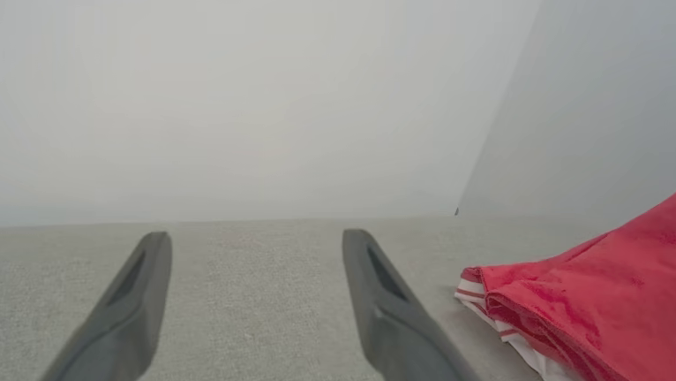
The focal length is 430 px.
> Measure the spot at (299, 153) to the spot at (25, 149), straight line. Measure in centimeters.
My estimate is 36.1 cm.
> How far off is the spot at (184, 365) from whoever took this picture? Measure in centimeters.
It's 24.1 cm away.
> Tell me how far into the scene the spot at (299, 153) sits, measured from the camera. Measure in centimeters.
Estimated at 63.8 cm.
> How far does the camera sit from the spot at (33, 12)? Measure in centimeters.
39.7 cm.
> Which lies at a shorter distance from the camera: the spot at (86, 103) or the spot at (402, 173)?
The spot at (86, 103) is closer to the camera.
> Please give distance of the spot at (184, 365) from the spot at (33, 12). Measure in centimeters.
Around 40.0 cm.
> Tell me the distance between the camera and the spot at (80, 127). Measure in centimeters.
The camera is 47.3 cm from the spot at (80, 127).
